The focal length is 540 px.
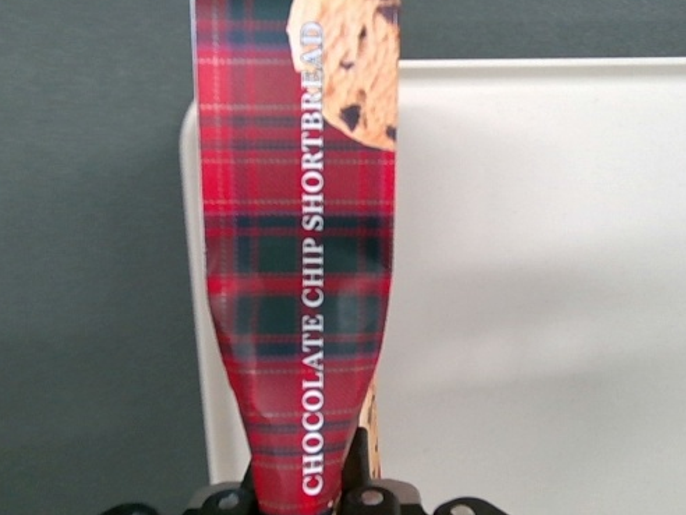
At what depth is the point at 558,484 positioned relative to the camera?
0.880ft

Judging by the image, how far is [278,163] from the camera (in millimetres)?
111

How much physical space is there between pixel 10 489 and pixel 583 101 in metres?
0.32

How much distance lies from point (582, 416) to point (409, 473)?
0.09 m

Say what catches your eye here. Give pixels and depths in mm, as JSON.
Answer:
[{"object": "box", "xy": [296, 228], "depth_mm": 112}]

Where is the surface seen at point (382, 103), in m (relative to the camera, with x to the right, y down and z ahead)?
(0.008, -0.031, 0.111)

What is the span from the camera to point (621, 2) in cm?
24.2

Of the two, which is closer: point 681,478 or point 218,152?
point 218,152

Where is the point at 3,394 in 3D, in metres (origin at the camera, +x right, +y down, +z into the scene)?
(-0.152, 0.061, 0.240)

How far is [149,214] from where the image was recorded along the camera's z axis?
0.24 meters

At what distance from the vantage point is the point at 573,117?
0.805 ft

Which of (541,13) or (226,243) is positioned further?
(541,13)

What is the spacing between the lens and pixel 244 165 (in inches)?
4.37

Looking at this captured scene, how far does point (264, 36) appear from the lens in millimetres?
108

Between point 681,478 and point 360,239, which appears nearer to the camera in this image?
point 360,239

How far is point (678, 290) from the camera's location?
0.857ft

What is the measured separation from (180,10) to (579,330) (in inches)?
9.03

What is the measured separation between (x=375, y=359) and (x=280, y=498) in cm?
3.7
